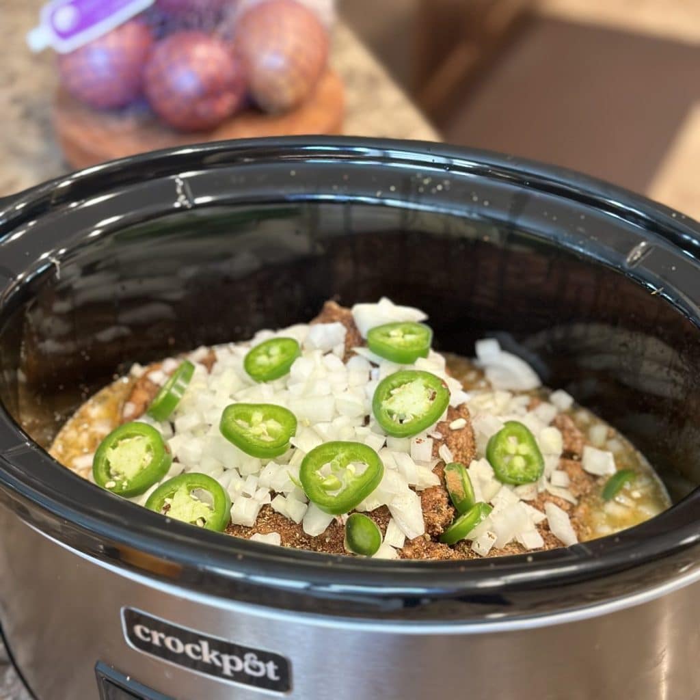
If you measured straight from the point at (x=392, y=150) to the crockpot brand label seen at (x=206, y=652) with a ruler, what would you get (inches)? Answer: Around 10.1 in
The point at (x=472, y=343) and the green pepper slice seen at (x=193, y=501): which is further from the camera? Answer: The point at (x=472, y=343)
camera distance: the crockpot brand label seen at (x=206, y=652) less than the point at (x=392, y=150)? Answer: Yes
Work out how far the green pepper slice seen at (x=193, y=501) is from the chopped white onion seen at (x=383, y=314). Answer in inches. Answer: Around 5.2 in
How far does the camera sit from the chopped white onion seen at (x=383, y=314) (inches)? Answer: Around 24.9 in
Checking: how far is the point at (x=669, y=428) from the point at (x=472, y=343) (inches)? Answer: Around 4.2 in
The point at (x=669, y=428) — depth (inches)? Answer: Around 24.1 in
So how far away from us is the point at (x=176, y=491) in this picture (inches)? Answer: Around 21.8 in
